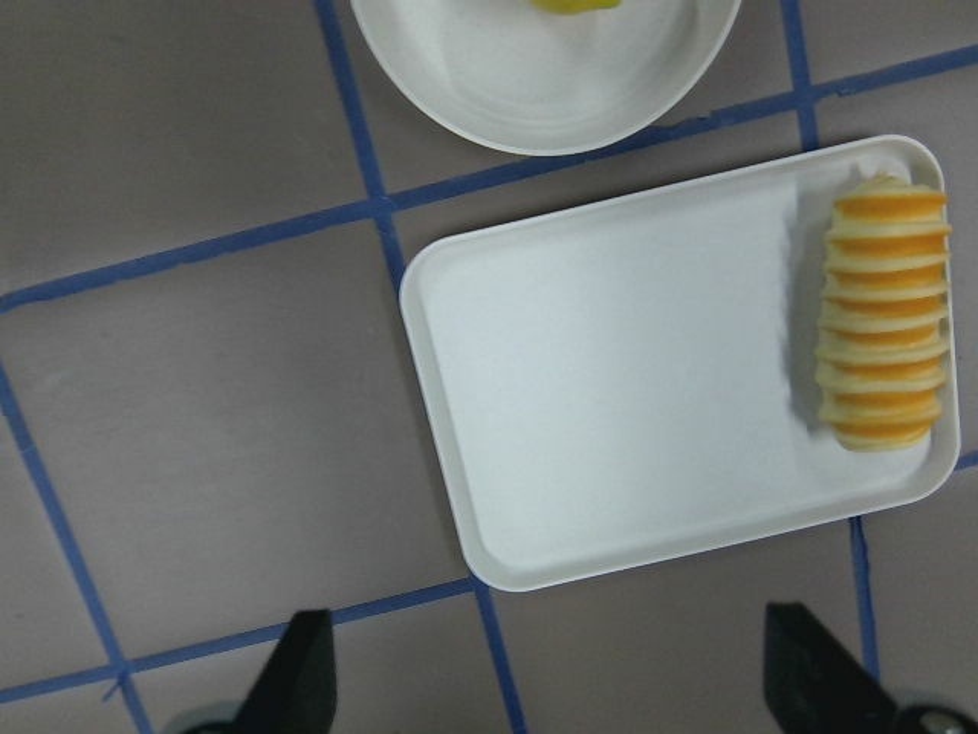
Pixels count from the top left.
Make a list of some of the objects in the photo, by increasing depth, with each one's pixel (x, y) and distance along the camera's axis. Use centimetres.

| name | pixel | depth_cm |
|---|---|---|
| white round plate | [518, 77] | 37.8 |
| orange and cream bread | [882, 349] | 38.4 |
| white rectangular tray | [627, 381] | 42.3 |

